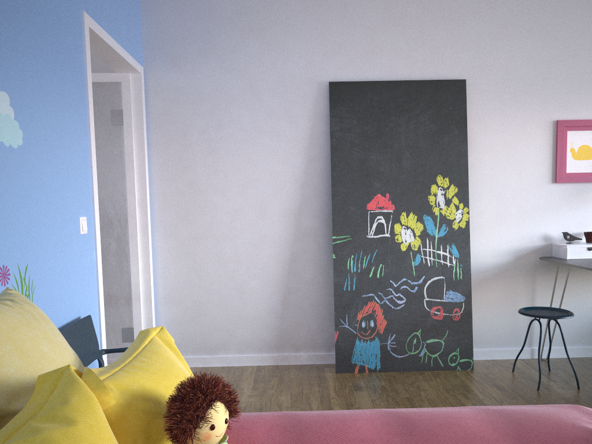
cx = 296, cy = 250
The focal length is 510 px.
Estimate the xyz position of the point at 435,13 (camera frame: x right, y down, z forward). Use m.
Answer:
(0.97, -1.65, 3.56)

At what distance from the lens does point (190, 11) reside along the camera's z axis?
353 cm

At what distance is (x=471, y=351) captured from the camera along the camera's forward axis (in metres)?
3.55

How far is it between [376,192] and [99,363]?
2.09 m

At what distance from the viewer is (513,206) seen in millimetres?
3682

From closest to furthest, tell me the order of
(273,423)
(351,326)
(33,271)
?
1. (273,423)
2. (33,271)
3. (351,326)

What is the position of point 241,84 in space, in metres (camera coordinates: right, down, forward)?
(-0.38, -1.16, 3.58)

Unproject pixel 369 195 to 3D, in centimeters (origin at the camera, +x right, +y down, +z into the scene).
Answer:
(51, -38, 355)

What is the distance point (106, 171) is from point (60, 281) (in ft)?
4.87

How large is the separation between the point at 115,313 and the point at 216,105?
161 cm

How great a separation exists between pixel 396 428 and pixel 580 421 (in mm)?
587

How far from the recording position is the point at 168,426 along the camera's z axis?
1.14 m

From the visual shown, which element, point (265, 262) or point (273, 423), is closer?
point (273, 423)

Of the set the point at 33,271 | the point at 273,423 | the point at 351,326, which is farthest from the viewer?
the point at 351,326

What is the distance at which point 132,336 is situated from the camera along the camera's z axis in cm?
360

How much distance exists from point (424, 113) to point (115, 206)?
7.32 ft

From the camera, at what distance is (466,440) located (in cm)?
150

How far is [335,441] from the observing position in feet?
4.95

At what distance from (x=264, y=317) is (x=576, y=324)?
2295mm

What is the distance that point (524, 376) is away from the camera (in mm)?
3399

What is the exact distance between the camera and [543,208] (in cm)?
369

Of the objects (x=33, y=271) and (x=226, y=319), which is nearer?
(x=33, y=271)

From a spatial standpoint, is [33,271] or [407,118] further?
[407,118]
